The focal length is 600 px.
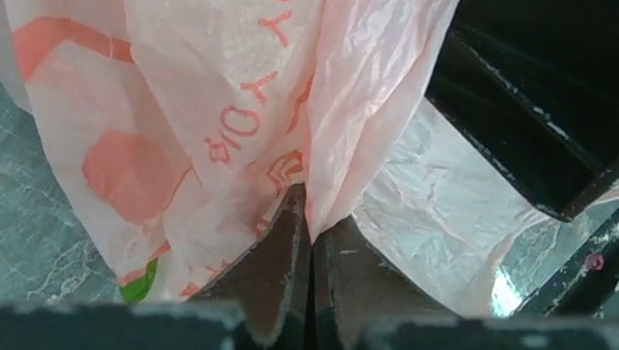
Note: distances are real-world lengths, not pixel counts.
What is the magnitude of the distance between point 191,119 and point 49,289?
10.4 cm

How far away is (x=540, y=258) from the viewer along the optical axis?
0.284 metres

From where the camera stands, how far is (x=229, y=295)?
0.084 metres

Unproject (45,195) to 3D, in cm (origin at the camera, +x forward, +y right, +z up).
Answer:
(18.8, -8.2, -0.6)

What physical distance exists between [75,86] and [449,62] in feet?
0.295

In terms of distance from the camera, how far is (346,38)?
0.346 ft

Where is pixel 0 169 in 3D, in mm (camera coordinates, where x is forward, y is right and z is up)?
(182, -93, 2)

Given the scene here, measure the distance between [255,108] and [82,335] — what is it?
0.266 ft

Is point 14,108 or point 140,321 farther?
point 14,108

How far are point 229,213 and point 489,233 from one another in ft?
0.490

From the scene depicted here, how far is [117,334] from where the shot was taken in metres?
0.034

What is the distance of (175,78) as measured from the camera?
0.114 metres

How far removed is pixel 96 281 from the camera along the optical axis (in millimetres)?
197

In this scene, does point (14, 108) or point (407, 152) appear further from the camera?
point (407, 152)

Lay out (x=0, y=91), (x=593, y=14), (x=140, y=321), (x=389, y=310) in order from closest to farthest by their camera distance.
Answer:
(x=140, y=321) → (x=389, y=310) → (x=593, y=14) → (x=0, y=91)

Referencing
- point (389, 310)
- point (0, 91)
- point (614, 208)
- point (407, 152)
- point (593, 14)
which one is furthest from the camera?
point (614, 208)

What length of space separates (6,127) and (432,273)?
0.159 metres

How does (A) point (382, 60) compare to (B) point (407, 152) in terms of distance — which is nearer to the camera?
(A) point (382, 60)

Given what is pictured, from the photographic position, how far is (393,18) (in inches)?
4.16

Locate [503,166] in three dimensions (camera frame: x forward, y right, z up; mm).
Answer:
(132, 43, 2)

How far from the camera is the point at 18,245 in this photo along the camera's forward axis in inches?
7.32

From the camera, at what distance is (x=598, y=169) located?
115mm

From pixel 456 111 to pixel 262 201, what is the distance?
0.161 ft
